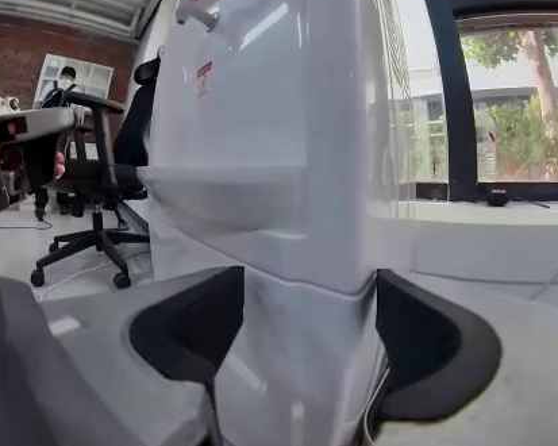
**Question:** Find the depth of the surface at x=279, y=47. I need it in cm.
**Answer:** It's 9.6 cm away.

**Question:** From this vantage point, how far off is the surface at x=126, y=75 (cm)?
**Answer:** Around 213.9 cm.

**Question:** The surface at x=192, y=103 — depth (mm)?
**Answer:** Roughly 166 mm.

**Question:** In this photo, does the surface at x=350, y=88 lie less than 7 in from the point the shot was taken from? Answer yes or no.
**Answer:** Yes.

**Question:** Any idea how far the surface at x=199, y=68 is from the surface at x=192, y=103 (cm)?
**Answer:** Estimated: 3.4 cm.

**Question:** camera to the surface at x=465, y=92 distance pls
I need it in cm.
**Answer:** About 33.4 cm.

